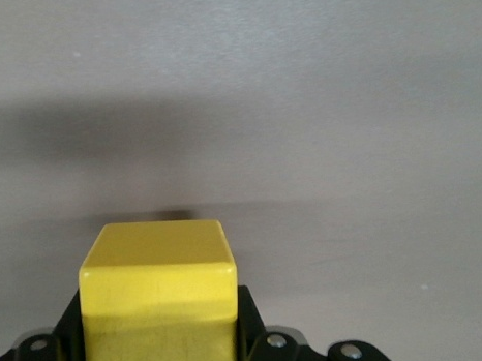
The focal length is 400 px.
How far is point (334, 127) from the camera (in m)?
0.189
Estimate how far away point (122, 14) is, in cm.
17.4
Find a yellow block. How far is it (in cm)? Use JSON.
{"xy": [157, 280], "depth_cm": 12.1}
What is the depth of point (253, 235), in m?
0.198
